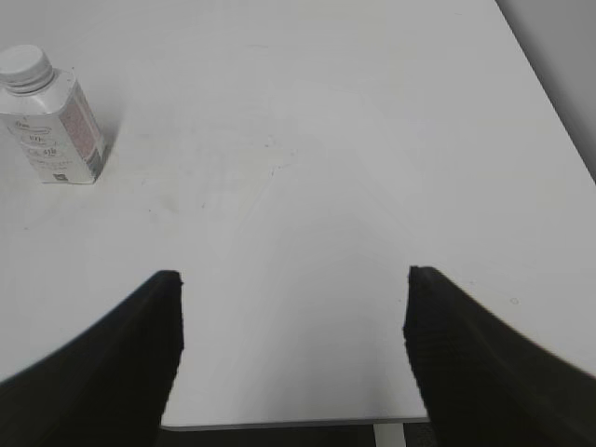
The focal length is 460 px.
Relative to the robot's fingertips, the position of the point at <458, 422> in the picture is lower.
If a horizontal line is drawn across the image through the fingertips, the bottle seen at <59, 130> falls above it.
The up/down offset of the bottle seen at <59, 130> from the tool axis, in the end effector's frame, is 3.0 cm down.
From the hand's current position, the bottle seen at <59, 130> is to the left.
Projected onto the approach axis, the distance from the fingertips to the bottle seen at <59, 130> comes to 28.9 cm.
